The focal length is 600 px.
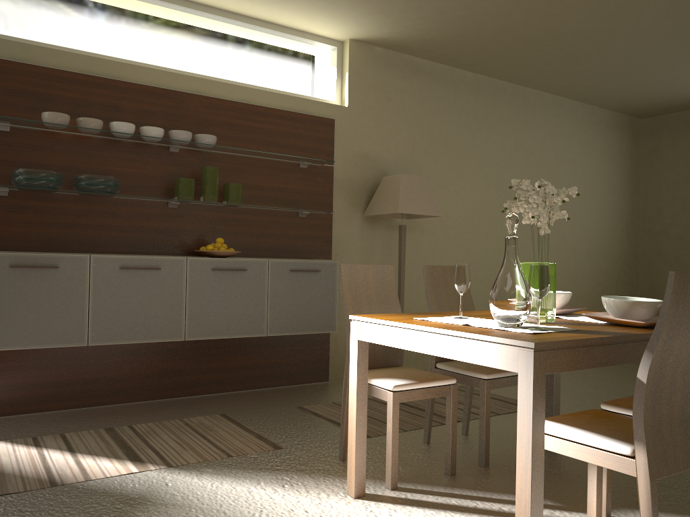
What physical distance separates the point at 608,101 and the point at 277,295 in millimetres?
4935

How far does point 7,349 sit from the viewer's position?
3473mm

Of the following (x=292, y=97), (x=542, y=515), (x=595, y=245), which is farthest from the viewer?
(x=595, y=245)

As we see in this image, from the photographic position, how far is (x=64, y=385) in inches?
156

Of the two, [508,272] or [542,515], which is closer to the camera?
[542,515]

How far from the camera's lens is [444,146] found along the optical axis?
5884 millimetres

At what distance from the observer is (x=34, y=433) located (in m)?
3.43

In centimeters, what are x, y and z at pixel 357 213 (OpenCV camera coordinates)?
(11, -40, 531)

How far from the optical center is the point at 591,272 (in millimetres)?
7225

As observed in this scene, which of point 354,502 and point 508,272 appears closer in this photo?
point 508,272

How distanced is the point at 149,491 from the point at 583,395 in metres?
3.52

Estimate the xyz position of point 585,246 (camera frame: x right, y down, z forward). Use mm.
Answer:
(2877, -141, 7157)

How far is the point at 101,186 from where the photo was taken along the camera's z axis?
3796mm

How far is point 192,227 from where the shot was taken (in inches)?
175

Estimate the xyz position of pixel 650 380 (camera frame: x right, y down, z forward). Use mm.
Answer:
(920, 366, 1799)

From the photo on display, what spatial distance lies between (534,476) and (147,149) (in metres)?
3.45

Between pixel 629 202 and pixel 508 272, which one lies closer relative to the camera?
pixel 508 272

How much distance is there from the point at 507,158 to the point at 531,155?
40cm

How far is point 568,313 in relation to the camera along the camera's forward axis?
9.39ft

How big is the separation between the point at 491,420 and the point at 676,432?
2141mm

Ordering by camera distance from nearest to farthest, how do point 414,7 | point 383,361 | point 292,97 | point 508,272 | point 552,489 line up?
point 508,272, point 552,489, point 383,361, point 414,7, point 292,97

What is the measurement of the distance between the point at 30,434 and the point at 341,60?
12.5 ft

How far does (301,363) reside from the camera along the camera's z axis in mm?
4958
